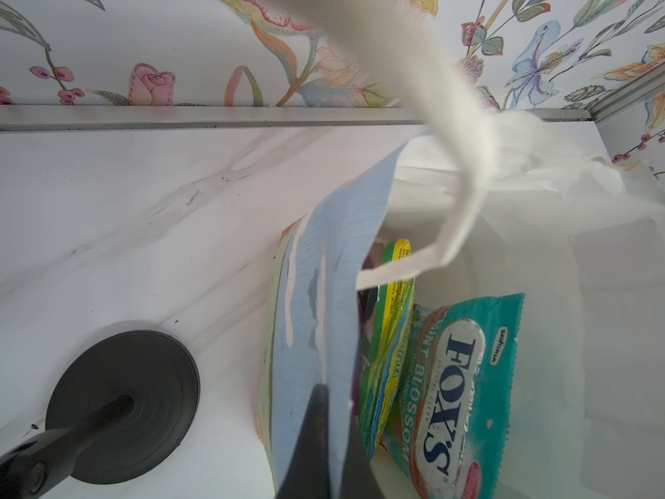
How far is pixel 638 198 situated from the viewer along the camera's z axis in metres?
0.137

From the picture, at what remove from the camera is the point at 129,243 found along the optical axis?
28.4cm

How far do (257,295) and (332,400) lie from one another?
24.4 centimetres

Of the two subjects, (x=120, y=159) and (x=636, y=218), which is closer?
(x=636, y=218)

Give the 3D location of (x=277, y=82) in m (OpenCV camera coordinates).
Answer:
(-0.073, -0.206, 0.365)

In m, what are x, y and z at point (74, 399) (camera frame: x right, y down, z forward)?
(-0.215, 0.117, 0.233)

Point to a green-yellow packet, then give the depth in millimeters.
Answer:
(389, 345), 186 millimeters

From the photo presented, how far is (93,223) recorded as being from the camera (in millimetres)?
277

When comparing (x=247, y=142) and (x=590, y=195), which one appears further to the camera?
(x=247, y=142)

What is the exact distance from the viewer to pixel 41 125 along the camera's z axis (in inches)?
11.57

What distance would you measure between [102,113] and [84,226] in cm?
13.4

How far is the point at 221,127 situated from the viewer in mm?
356

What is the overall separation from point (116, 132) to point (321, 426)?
368 millimetres

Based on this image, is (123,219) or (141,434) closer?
(141,434)

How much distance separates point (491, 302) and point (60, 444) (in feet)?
0.819

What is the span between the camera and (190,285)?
0.962 ft

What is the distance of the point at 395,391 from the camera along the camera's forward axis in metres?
0.194

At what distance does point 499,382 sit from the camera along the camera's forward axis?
17.0cm
